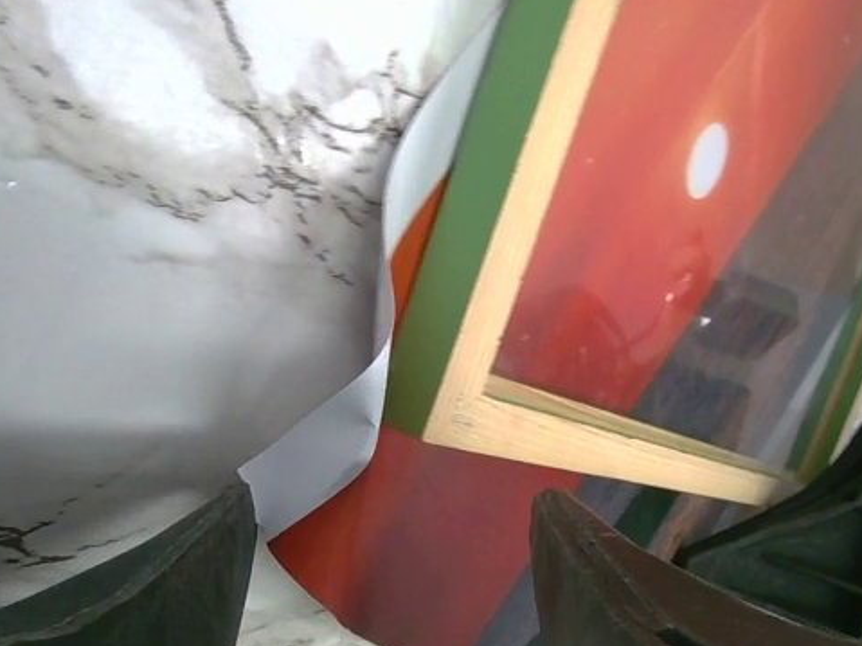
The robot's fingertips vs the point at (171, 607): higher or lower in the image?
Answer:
higher
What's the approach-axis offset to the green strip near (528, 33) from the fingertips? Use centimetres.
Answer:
9.3 cm
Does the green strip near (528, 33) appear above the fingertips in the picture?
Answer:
yes
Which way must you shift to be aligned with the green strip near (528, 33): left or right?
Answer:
right
